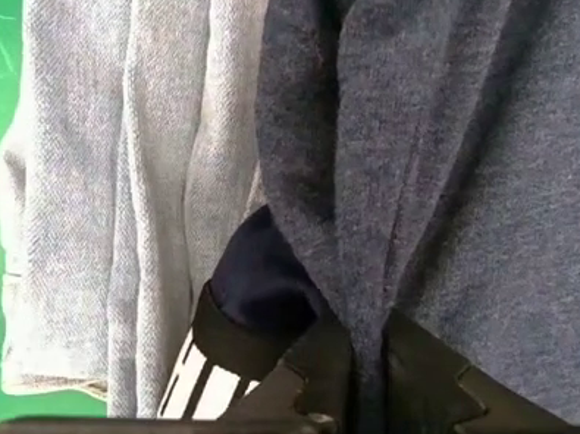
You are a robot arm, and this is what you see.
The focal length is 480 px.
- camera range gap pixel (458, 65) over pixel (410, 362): 0.056 m
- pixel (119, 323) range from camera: 0.138 m
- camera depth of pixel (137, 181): 0.128 m
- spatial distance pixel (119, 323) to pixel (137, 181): 0.043 m
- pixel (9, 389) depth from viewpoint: 0.157 m
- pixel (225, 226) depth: 0.143 m
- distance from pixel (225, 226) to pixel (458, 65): 0.079 m
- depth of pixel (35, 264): 0.129 m
